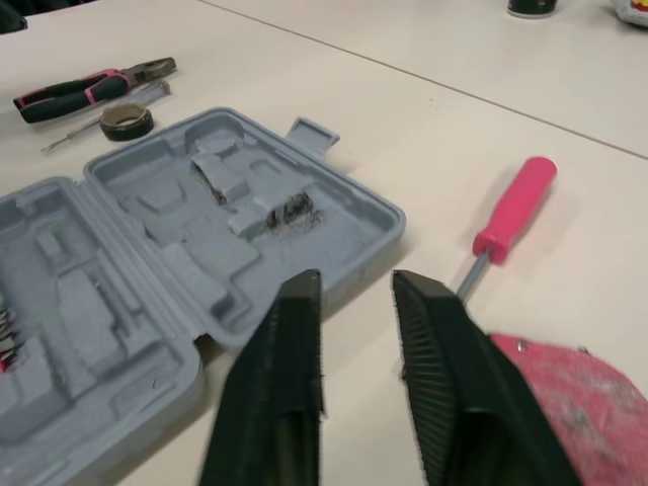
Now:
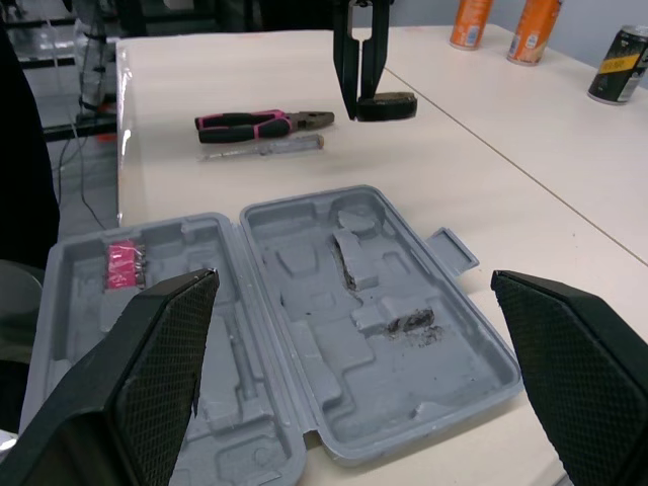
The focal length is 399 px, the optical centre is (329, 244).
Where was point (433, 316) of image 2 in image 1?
[311, 200]
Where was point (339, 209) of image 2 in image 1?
[195, 138]
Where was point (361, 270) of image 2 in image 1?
[228, 182]
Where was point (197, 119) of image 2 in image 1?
[16, 100]
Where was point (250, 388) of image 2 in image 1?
[132, 324]
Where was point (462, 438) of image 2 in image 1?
[362, 293]
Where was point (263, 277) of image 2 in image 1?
[123, 220]
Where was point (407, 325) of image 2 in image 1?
[286, 216]
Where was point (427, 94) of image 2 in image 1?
[270, 21]
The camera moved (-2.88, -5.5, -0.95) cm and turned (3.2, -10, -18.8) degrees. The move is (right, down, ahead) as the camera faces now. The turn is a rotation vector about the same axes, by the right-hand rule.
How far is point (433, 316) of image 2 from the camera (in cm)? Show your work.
Same point in image 1: (311, 200)
Lens distortion: small
Without the rotation = (311, 200) rotated by (-3.2, 10, 18.8) degrees = (391, 230)
Disparity in y = 230 - 316 = -86 px
Pixels from centre = 230 - 244 = -14 px
Depth = (focal length * move down - pixels from centre * move ahead) / disparity = (399 * (-5.5) - (-14) * (-0.95)) / (-86) = (-2194.5 - 13.3) / (-86) = -2207.8 / (-86) = 25.7 cm
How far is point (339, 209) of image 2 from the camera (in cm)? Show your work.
Same point in image 1: (195, 138)
Lens distortion: small
Without the rotation = (195, 138) rotated by (-3.2, 10, 18.8) degrees = (304, 140)
Disparity in y = 140 - 209 = -69 px
Pixels from centre = 140 - 244 = -104 px
Depth = (focal length * move down - pixels from centre * move ahead) / disparity = (399 * (-5.5) - (-104) * (-0.95)) / (-69) = (-2194.5 - 98.8) / (-69) = -2293.3 / (-69) = 33.2 cm
